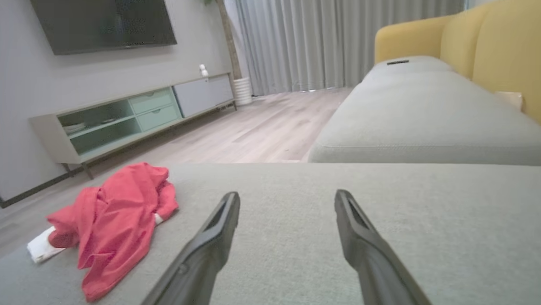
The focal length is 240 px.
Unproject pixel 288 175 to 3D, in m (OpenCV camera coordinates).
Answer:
(0.032, 0.040, 0.405)

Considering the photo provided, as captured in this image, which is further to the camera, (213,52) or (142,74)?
(213,52)

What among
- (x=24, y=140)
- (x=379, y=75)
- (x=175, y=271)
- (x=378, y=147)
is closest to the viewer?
(x=175, y=271)

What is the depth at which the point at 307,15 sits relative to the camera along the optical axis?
3522mm

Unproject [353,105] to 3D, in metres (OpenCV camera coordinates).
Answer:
(0.298, -0.166, 0.854)

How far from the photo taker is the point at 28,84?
1.712 meters

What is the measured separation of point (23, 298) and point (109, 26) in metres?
2.519

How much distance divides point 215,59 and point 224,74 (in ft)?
1.819

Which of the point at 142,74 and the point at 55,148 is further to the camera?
the point at 142,74

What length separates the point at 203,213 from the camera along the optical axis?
1.100 feet

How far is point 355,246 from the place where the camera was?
3.01 inches

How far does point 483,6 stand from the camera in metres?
1.238

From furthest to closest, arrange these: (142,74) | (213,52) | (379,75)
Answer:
(213,52) → (142,74) → (379,75)

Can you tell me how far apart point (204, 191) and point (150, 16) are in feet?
9.056

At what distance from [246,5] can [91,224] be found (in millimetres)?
4254

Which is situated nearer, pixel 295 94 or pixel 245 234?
pixel 245 234

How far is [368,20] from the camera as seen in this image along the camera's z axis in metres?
3.216

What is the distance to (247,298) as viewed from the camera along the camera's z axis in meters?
0.194

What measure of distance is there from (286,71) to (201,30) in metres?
1.372

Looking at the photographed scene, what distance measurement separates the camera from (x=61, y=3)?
185.2 centimetres

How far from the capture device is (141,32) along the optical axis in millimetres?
2437

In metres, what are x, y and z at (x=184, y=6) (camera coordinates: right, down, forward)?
(-1.011, -1.718, 3.021)

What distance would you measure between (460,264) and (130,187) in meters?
0.405
